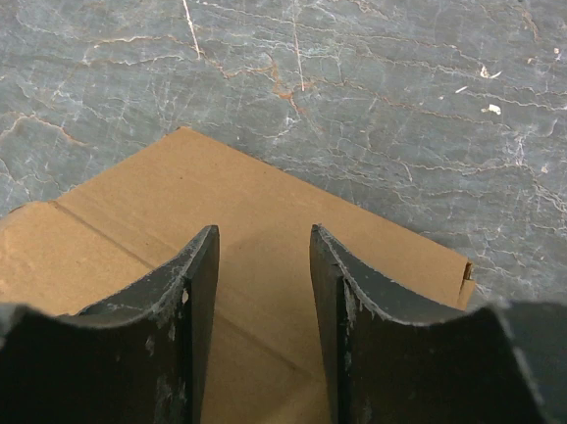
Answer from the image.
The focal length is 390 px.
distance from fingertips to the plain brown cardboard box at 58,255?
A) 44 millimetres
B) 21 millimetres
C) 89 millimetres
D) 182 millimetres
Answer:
C
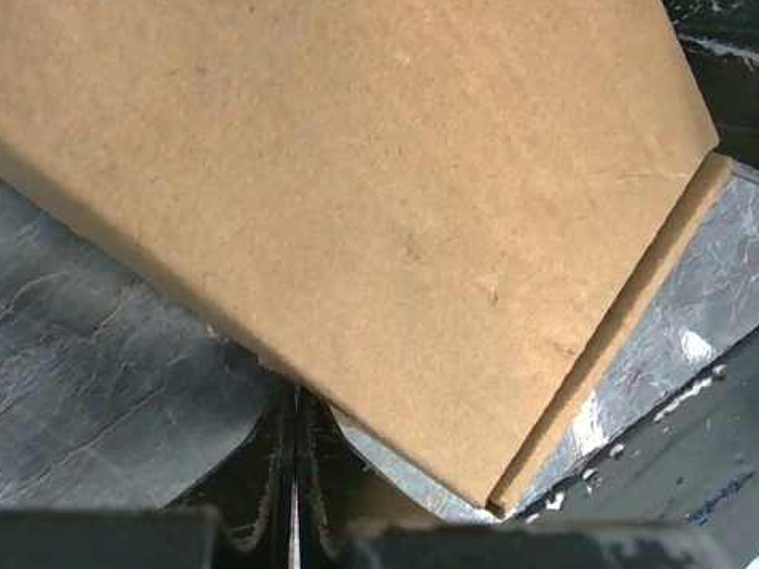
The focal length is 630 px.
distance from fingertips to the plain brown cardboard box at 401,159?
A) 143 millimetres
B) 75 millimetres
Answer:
B
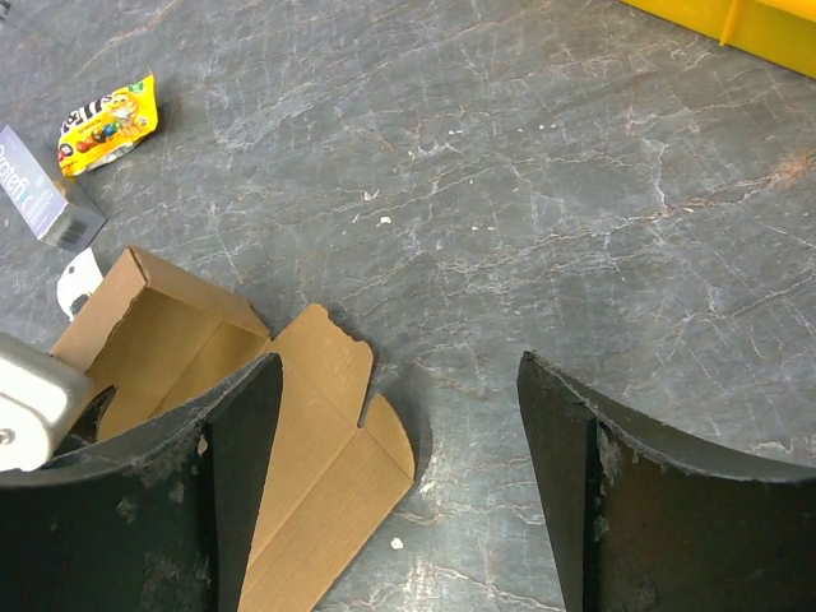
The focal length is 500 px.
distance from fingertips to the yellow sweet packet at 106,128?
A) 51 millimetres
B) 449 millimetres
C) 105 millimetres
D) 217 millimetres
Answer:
B
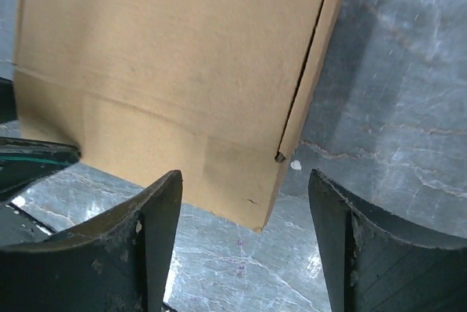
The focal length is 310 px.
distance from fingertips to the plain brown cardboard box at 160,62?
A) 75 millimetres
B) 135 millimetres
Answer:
A
